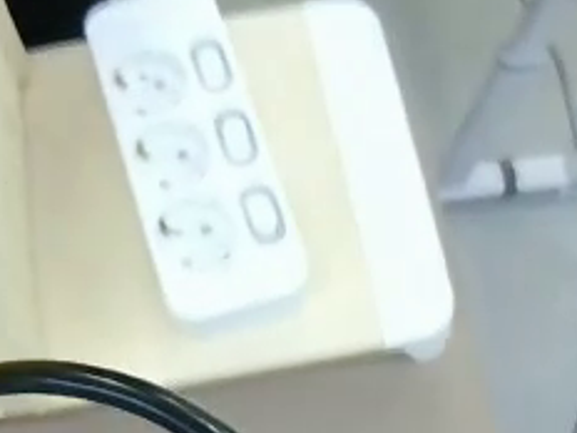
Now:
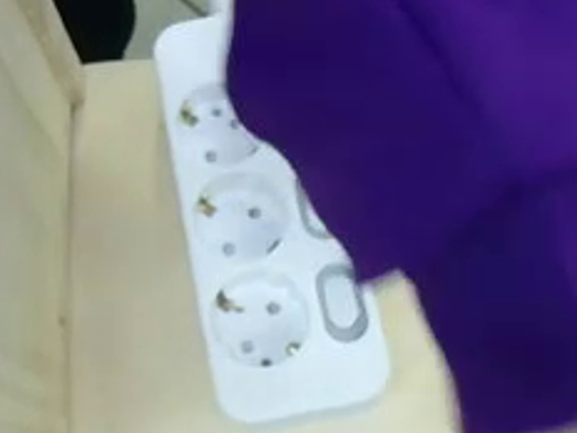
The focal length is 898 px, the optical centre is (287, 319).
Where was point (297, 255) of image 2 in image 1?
[221, 181]
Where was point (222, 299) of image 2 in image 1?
[163, 225]
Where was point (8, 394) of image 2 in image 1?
out of view
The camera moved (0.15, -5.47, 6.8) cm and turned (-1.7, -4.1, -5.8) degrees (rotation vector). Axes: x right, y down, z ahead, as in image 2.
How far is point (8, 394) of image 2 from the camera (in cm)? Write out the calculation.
Match in image 1: out of view, so can't triangulate
Depth by eye ≈ 29.3 cm
